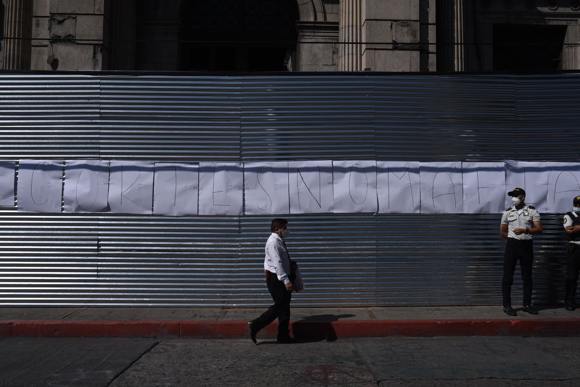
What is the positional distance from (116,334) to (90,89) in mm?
4058

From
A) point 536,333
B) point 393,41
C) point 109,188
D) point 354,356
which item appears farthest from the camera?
point 393,41

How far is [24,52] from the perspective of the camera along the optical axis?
40.3ft

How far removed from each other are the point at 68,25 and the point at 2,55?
6.54 ft

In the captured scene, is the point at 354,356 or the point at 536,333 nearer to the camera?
the point at 354,356

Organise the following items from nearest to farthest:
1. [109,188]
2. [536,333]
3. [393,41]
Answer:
[536,333] < [109,188] < [393,41]

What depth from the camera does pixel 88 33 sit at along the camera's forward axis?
466 inches

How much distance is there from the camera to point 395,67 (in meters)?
11.8

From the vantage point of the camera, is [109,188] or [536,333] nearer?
[536,333]

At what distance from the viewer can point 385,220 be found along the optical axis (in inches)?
333

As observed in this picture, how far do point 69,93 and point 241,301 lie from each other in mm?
4416

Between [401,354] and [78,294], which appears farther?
[78,294]

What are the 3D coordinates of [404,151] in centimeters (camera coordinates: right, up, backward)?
(190, 69, -859)

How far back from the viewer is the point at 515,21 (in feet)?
45.2

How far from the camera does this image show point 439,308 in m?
8.16

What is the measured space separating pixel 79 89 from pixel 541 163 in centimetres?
778

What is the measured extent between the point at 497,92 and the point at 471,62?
5.17 m

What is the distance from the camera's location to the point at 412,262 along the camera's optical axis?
838 centimetres

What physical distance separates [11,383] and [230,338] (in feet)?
9.42

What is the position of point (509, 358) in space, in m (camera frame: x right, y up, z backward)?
(2.51, -1.88, -5.90)

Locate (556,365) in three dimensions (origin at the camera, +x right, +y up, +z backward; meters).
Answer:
(2.86, -1.84, -5.55)

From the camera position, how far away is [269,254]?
6.71 m

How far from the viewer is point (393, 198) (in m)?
8.49
